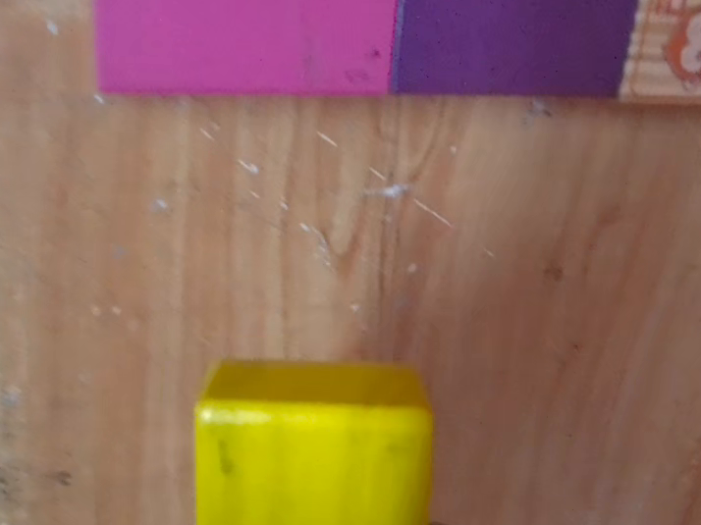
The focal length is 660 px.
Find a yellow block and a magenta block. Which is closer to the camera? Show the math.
Yellow block: at (313, 446), depth ≈ 7.5 cm
Magenta block: at (215, 14), depth ≈ 13.0 cm
Depths: 7.5 < 13.0
Answer: yellow block
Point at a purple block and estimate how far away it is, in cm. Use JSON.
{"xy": [510, 22], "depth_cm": 14.8}
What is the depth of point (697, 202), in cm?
19.8
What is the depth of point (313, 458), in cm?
7.5
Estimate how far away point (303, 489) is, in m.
0.076
